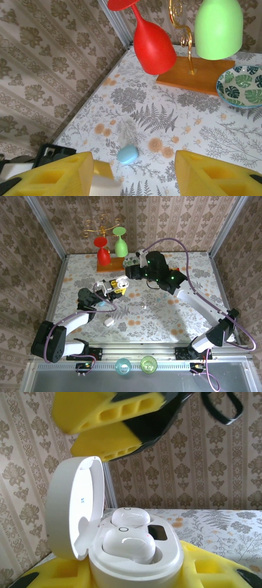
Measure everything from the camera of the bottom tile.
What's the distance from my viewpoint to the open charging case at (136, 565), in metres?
The depth of the open charging case at (136, 565) is 0.058 m.
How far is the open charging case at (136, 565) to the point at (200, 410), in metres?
Straight-line distance, the open charging case at (136, 565) to the point at (200, 410): 0.720 m.
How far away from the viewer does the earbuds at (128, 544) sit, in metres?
Looking through the camera, the earbuds at (128, 544) are about 0.065 m away.
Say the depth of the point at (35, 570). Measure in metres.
The estimated depth of the point at (35, 570) from the camera is 0.064 m.
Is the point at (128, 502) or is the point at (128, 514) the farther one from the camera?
Between the point at (128, 502) and the point at (128, 514), the object deeper in the scene is the point at (128, 502).
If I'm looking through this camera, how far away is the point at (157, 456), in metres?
Judging by eye, the point at (157, 456) is 0.770 m from the camera.
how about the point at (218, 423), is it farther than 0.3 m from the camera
Yes
